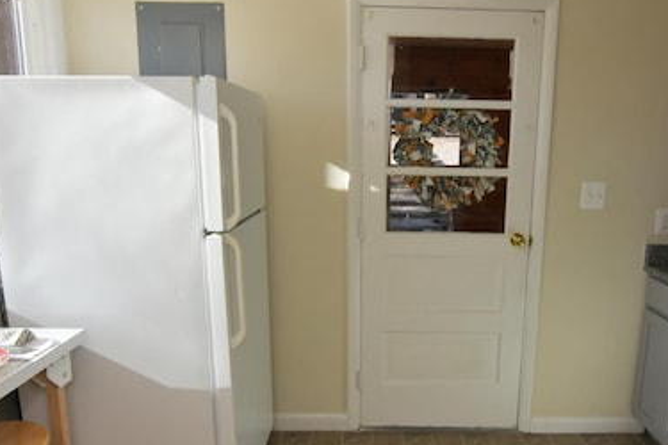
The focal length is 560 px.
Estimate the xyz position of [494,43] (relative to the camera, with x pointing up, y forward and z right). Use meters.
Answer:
(0.82, 2.61, 0.75)

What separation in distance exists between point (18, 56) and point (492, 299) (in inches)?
92.9

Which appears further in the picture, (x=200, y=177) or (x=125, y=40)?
(x=125, y=40)

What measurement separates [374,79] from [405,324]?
1.20 metres

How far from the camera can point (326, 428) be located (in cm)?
287

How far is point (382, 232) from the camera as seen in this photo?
274 cm

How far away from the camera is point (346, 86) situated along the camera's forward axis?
8.71ft

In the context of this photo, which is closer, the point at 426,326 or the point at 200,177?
the point at 200,177

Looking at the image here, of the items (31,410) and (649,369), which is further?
(649,369)

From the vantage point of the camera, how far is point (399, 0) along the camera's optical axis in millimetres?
2580

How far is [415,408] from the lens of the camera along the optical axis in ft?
9.31

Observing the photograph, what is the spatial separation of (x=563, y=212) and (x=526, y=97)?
580 millimetres

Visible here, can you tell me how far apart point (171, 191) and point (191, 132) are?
20 cm

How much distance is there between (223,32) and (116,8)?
0.47 m

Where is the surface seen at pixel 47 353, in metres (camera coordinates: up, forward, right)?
(-0.40, 1.74, -0.85)

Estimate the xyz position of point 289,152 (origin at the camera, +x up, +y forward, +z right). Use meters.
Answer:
(0.32, 2.71, -0.20)

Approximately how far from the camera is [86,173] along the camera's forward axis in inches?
75.8

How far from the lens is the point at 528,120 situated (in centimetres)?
262

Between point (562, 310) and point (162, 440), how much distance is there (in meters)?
1.92

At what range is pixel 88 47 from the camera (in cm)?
271

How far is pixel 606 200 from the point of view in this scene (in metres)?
2.62
